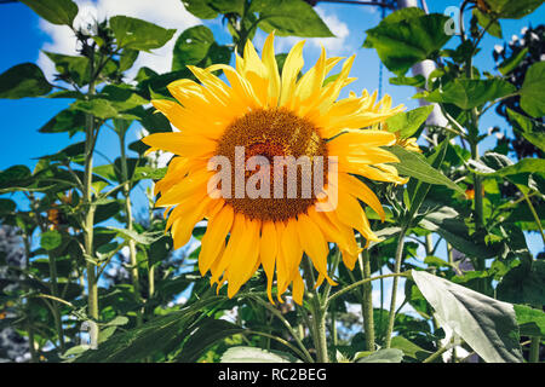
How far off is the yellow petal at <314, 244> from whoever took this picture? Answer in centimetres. 53.3
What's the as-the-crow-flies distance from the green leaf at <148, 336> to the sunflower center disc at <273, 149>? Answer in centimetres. 19.6
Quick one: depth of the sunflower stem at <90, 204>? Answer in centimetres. 86.5
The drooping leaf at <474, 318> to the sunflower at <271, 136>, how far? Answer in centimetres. 22.2
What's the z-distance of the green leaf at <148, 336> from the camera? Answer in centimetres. 54.2
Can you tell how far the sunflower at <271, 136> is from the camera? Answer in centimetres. 53.4
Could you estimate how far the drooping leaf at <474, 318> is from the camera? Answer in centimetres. 48.8
